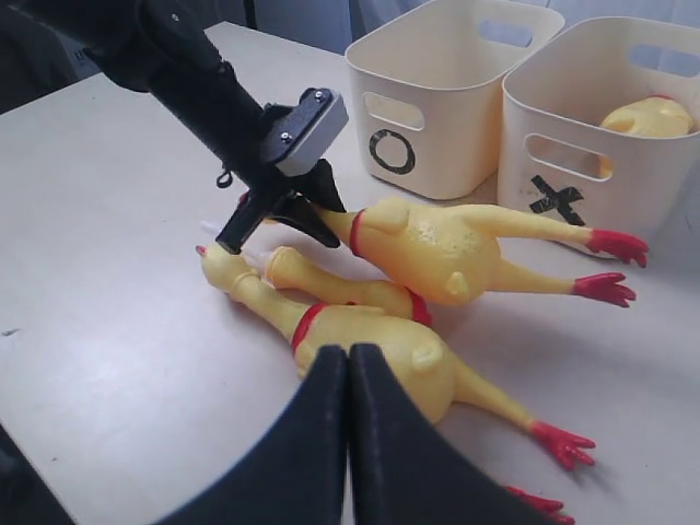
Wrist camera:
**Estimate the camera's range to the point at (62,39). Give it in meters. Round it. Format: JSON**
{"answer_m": 1.59}

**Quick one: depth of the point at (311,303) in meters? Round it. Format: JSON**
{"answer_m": 0.51}

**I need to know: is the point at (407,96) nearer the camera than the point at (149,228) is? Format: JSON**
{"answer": true}

